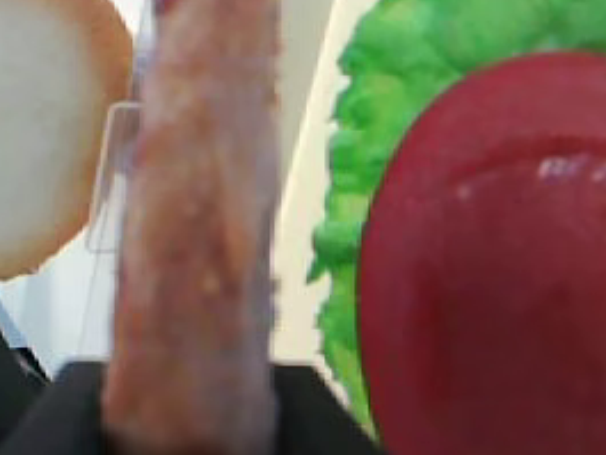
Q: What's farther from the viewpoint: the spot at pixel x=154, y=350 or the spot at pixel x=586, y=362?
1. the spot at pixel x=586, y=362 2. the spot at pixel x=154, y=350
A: 1. the spot at pixel x=586, y=362
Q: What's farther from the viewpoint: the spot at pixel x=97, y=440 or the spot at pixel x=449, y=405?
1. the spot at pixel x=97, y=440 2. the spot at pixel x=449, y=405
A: 2. the spot at pixel x=449, y=405
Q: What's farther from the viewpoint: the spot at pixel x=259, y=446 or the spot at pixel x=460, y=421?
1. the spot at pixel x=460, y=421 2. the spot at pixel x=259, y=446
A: 1. the spot at pixel x=460, y=421
